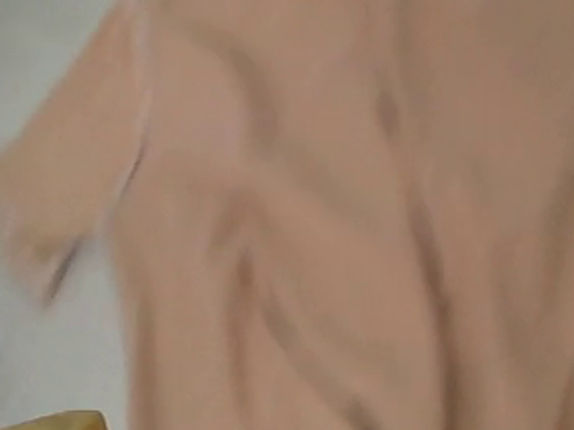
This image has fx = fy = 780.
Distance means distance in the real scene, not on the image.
the spot at (421, 87) to the spot at (470, 171) straight line = 2.0 in
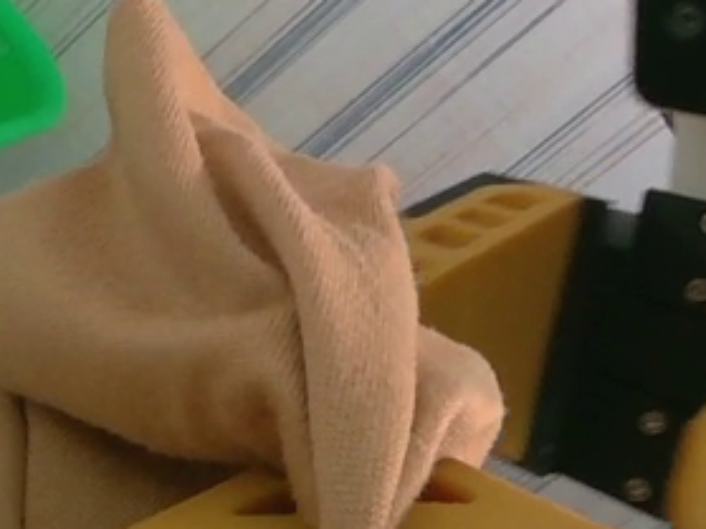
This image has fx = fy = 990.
the spot at (502, 231) to the spot at (542, 178) straight line = 22.0 in
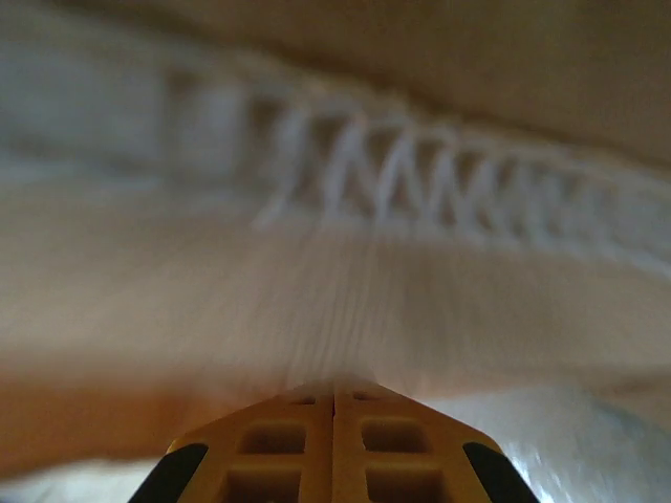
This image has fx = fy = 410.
the spot at (512, 206) to the spot at (565, 218) straight line = 0.6 in
